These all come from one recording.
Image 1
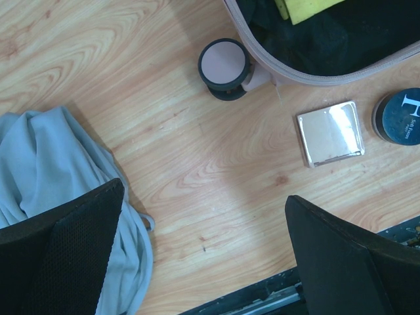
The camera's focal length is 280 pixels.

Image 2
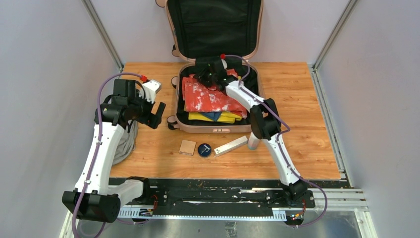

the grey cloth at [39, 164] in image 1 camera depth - 0.31 metres.
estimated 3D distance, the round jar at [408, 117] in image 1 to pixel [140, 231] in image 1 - 0.34 metres.
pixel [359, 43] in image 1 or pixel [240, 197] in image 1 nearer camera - Pixel [359, 43] in image 1.
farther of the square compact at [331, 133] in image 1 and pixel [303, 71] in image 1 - The square compact at [331, 133] in image 1.
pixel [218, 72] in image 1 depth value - 0.29 metres.
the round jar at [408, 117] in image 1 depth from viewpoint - 0.31 metres.
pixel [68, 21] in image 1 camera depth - 0.35 metres.
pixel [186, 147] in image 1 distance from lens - 0.36 metres.
